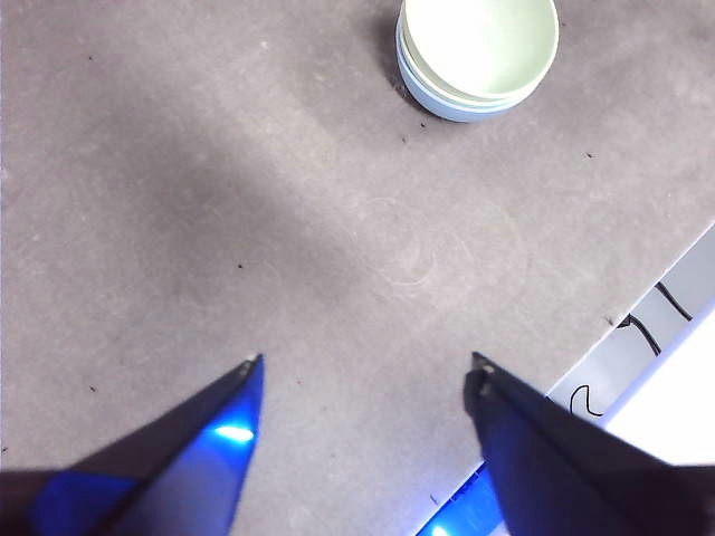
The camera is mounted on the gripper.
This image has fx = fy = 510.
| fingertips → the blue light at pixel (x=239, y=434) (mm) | 43 |
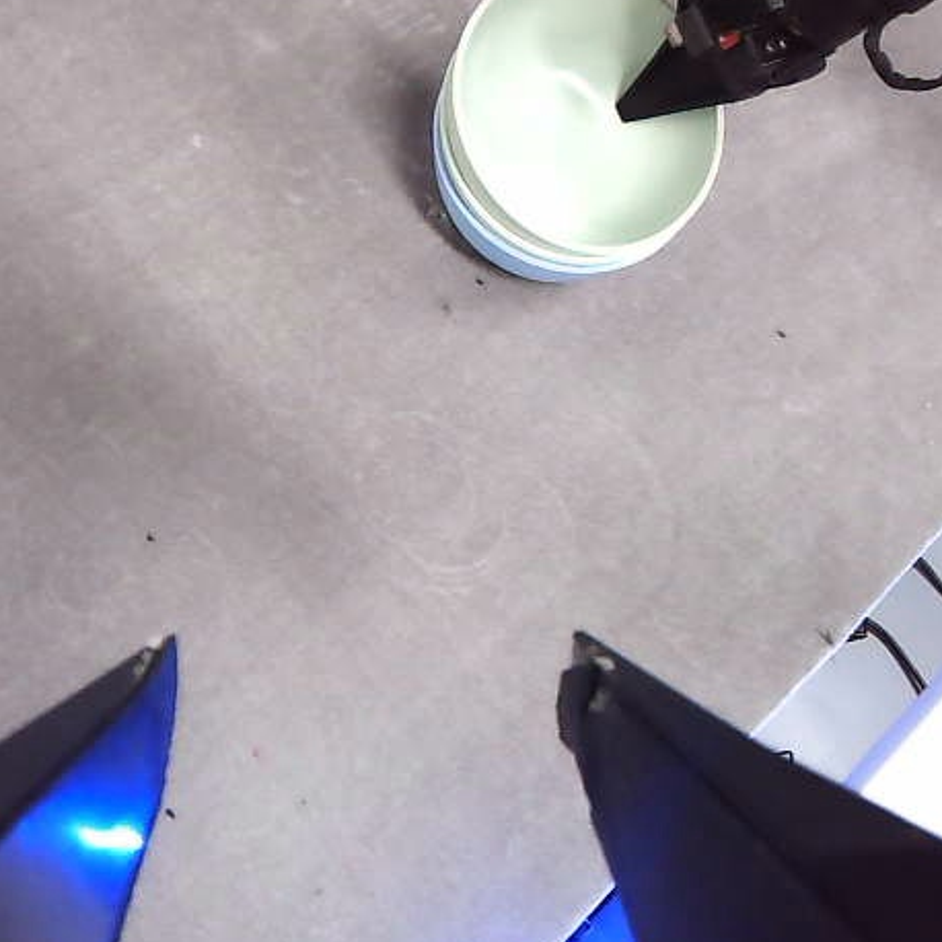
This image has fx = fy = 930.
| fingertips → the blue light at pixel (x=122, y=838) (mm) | 47 |
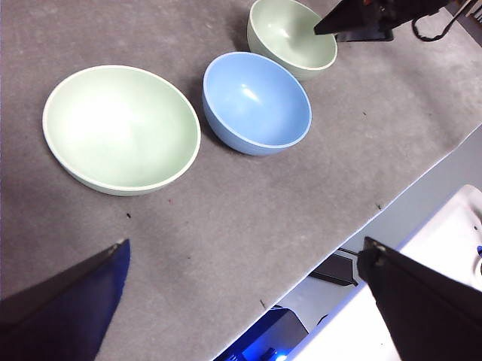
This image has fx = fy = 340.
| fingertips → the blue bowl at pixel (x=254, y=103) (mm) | 347 |
